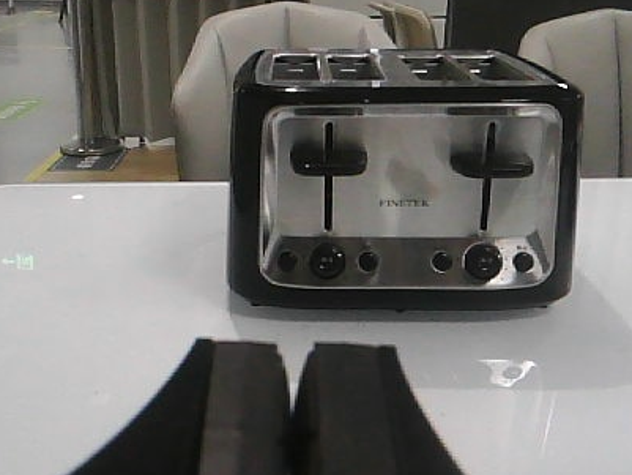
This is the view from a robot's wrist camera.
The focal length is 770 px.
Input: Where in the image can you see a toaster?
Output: (405, 175)
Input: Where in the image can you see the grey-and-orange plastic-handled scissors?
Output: no grey-and-orange plastic-handled scissors in view
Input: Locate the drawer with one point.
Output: not in frame
